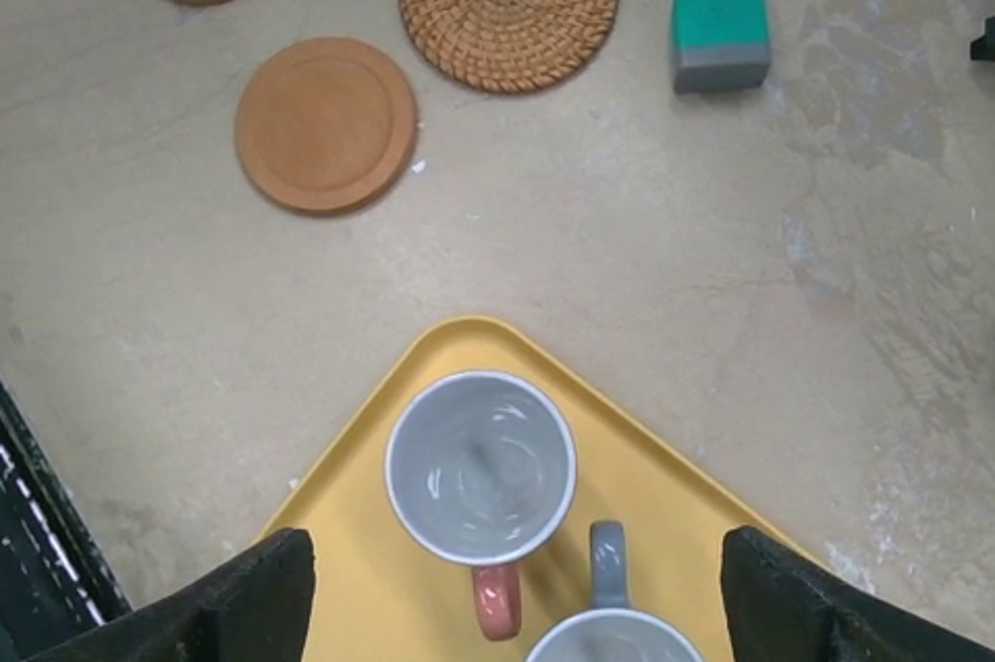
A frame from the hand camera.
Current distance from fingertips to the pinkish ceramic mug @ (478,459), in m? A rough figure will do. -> about 0.19 m
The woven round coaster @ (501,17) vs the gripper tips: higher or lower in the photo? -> higher
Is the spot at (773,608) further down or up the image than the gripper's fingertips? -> down
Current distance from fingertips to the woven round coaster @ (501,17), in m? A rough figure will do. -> about 0.34 m
